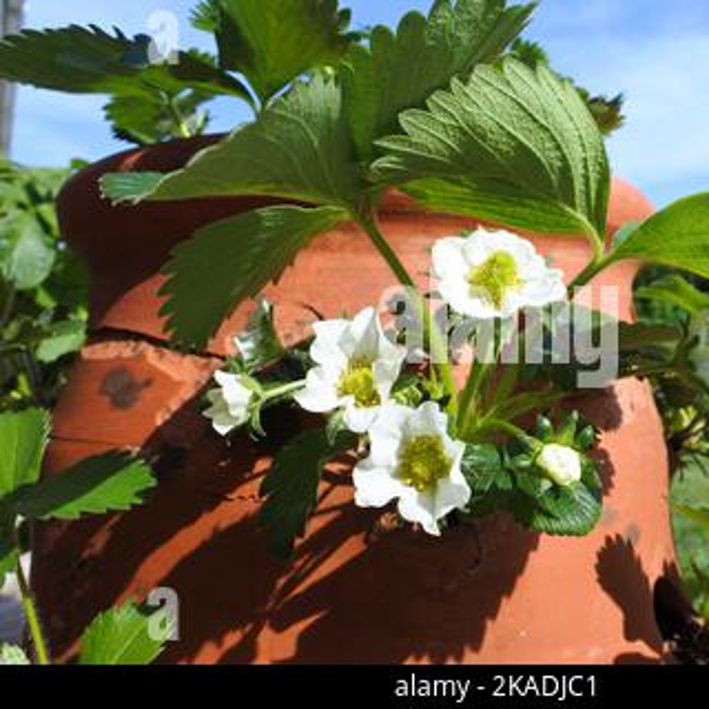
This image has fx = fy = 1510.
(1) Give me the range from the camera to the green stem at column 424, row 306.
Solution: 0.380 m
